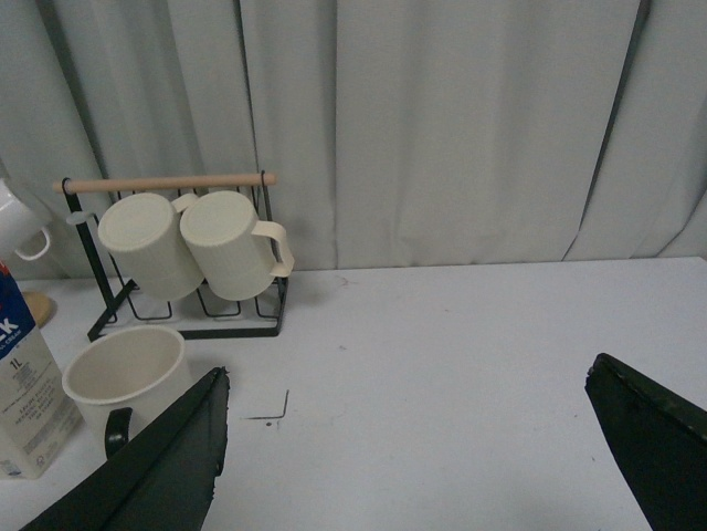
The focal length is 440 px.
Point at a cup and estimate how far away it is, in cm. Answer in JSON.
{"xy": [227, 238], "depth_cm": 42.0}
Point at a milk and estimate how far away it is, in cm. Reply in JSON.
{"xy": [38, 415], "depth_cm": 36.4}
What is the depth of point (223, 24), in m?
0.445
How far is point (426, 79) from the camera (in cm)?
48.5
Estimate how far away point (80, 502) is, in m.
0.063
